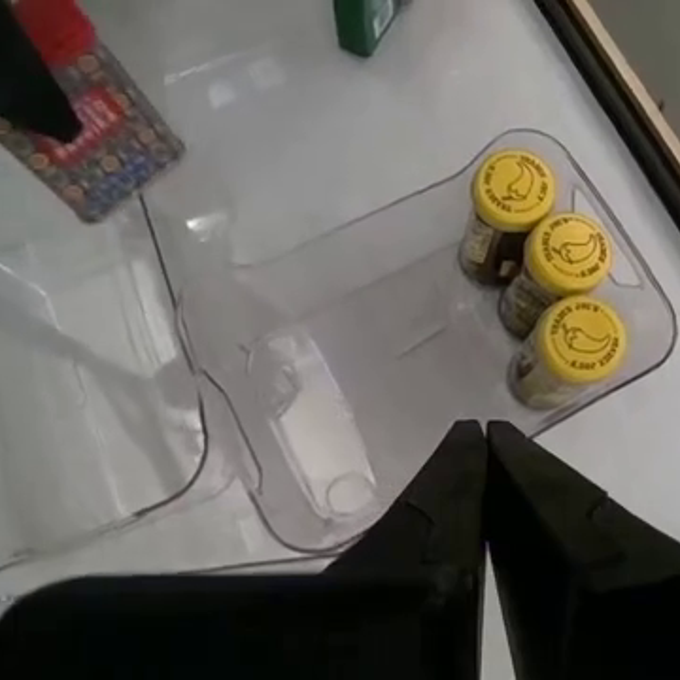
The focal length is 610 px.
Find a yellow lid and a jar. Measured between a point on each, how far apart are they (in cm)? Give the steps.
Yellow lid: pixel (514, 178), depth ≈ 36.4 cm
Jar: pixel (567, 248), depth ≈ 35.1 cm
Difference across the image ≈ 5.2 cm
Depth difference = 36.4 − 35.1 = 1.3 cm
Distance = √(difference across the image² + depth difference²) = √(5.2² + 1.3²) = 5.4 cm
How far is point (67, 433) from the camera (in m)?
0.42
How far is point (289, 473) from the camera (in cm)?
41.9
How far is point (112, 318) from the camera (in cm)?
44.5
